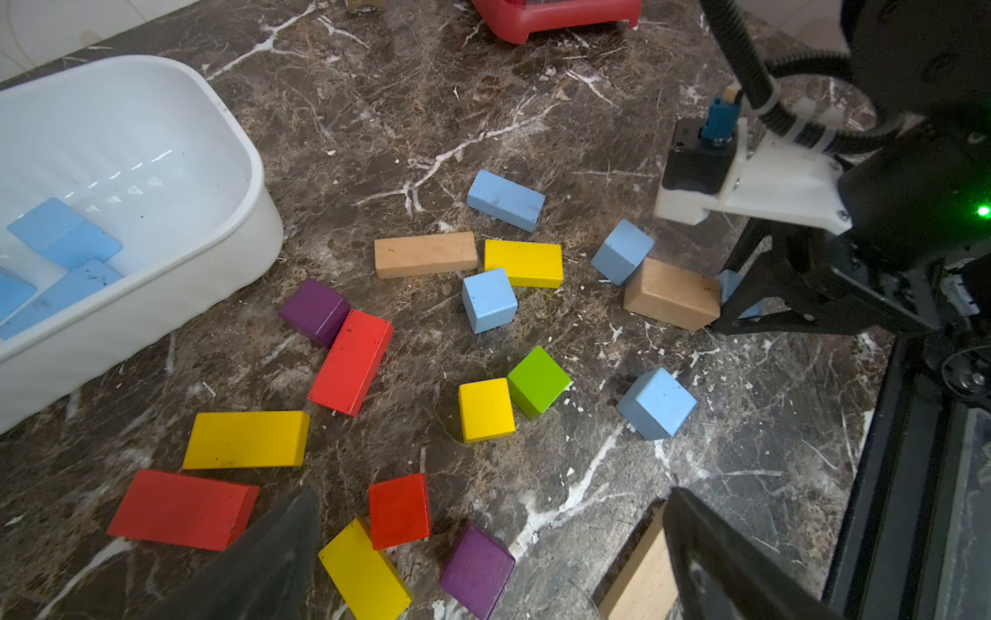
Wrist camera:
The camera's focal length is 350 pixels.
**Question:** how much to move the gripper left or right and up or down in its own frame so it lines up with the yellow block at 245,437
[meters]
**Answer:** The alignment correction needed for the yellow block at 245,437 in gripper coordinates is 0.143 meters to the left and 0.065 meters down.

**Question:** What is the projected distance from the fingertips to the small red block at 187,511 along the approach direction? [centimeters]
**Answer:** Along the tool axis, the small red block at 187,511 sits beyond the tool tip by 5.6 centimeters.

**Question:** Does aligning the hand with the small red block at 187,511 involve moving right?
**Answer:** No

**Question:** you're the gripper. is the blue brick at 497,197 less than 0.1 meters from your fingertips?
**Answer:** No

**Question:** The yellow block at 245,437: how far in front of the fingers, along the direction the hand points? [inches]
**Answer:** For the fingertips to be even with the yellow block at 245,437, the arm must advance 3.4 inches.

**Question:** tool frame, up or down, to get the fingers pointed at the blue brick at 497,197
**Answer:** In gripper coordinates, the vertical direction toward the blue brick at 497,197 is up.

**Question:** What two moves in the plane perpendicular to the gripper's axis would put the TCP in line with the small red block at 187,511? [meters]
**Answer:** In gripper coordinates, pointing the fingers straight at the small red block at 187,511 calls for a shift of 0.162 meters to the left and 0.085 meters down.

